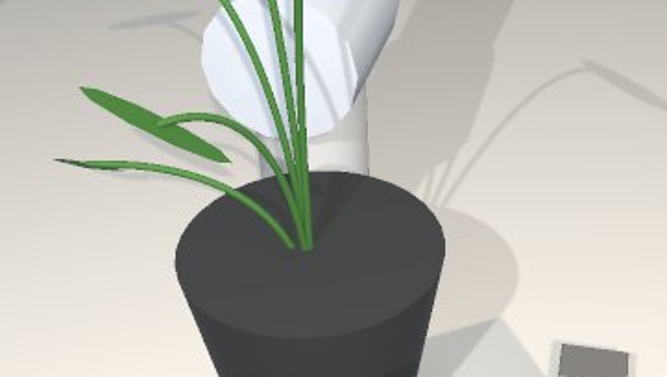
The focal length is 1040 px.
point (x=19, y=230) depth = 81.8 centimeters
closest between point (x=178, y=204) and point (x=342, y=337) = point (x=342, y=337)
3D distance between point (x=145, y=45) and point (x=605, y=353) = 61.6 centimeters
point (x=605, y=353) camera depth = 63.9 centimeters
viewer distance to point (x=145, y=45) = 107.2 centimeters
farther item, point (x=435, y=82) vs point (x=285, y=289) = point (x=435, y=82)
